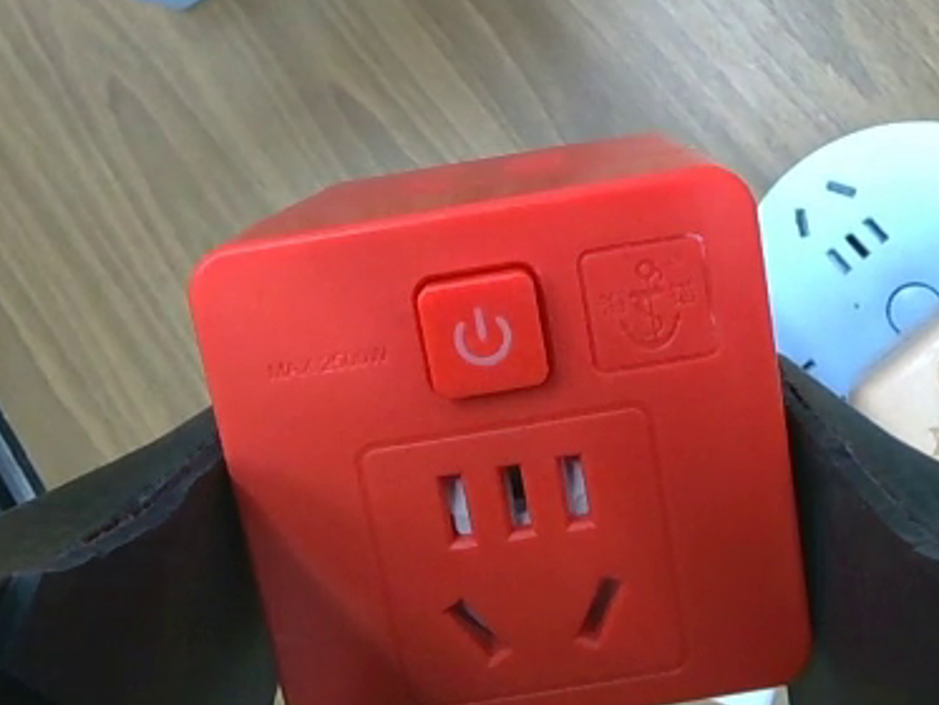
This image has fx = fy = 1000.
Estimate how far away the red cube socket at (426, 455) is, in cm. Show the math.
Actual size ≈ 5.7 cm
Edges: (235, 486), (780, 399)
Size in pixels = √((780 − 235)² + (486 − 399)²) = 552 px
Distance from the camera = focal length × actual size / size in pixels = 1000 × 5.7 / 552 = 10.3 cm
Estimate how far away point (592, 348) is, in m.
0.101
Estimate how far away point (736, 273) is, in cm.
10.0
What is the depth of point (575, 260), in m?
0.099
